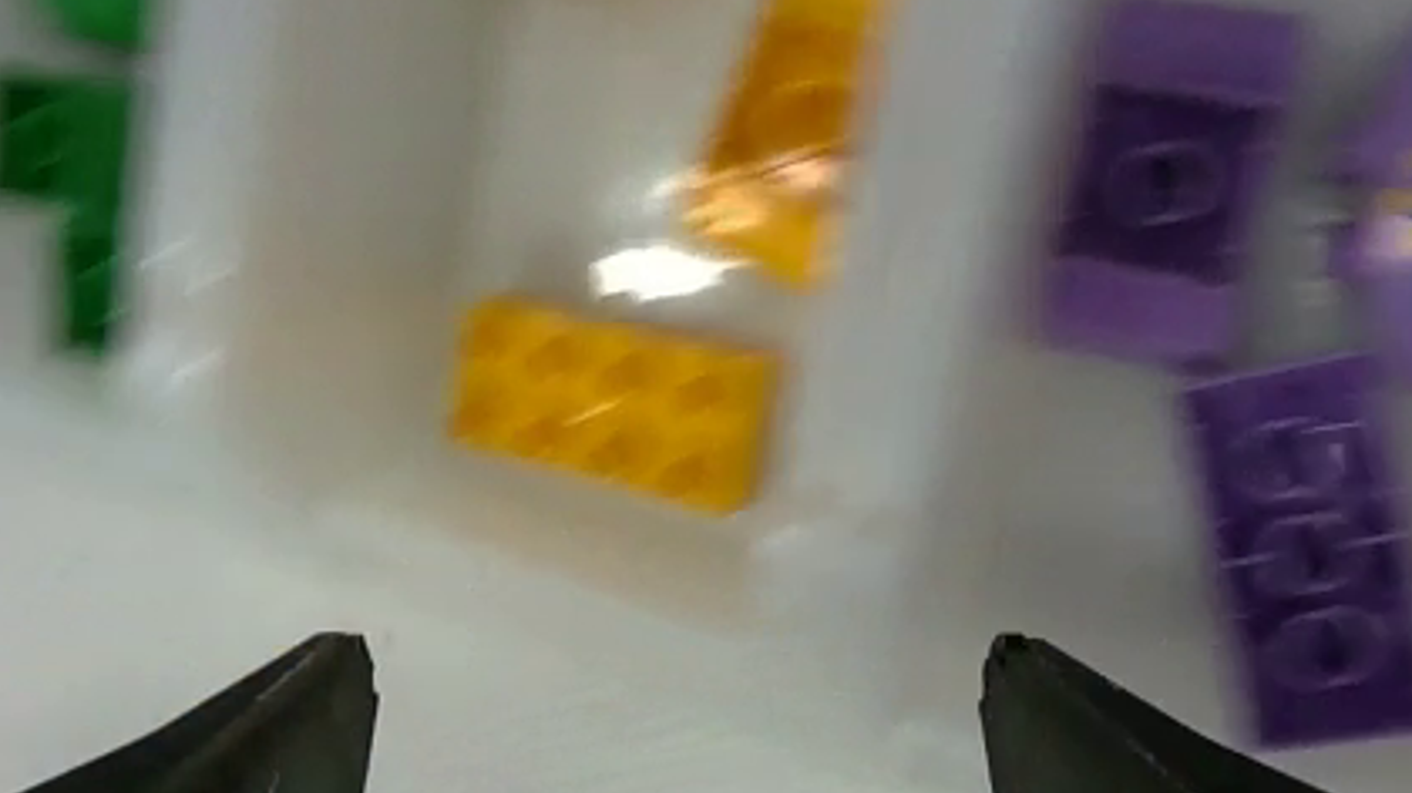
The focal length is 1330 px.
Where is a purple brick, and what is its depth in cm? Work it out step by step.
Location: (1312, 552)
Opposite edges: (1278, 371), (1347, 737)
Size in the image = sqrt((1347 - 1278)^2 + (737 - 371)^2) = 372 px
Real size: about 6.1 cm
Distance = focal length * real size / size in the image = 1330 * 6.1 / 372 = 21.8 cm
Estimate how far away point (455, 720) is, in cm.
31.3
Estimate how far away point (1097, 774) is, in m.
0.11
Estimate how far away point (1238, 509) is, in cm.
21.9
